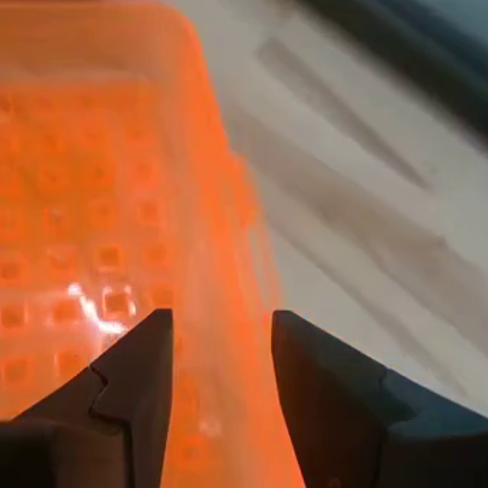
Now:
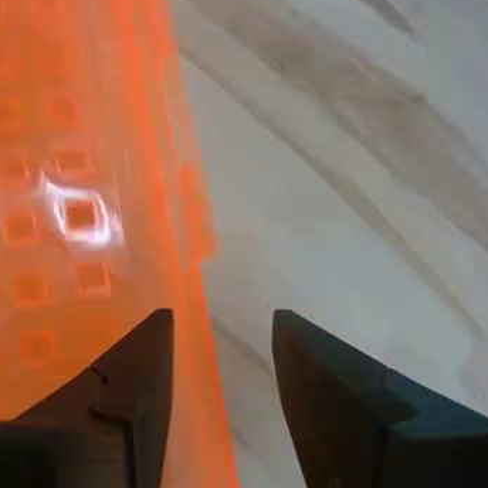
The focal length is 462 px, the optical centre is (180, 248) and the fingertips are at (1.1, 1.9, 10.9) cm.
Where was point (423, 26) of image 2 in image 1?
[437, 183]
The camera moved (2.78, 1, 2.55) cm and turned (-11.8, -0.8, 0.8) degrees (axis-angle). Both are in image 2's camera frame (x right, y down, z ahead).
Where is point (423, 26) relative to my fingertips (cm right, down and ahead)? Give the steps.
Match in image 1: (437, 183)
Lens distortion: small
With the camera's turn undone = (437, 183) rotated by (11.8, 0.8, -0.8) degrees = (458, 77)
Disparity in y = 77 - 26 = 51 px
Pixels from centre = 77 - 248 = -171 px
Depth = (focal length * move down - pixels from centre * move ahead) / disparity = (462 * 1 - (-171) * 2.55) / 51 = (462 - (-436.05)) / 51 = 898.05 / 51 = 17.6 cm
Right of the camera: about 9.4 cm
Down from the camera: about -8.6 cm
Offset = (right, down, depth) - fingertips = (9.4, -8.6, 17.6) - (1.1, 1.9, 10.9) = (8.3, -10.5, 6.7) cm
Between the fingers? no
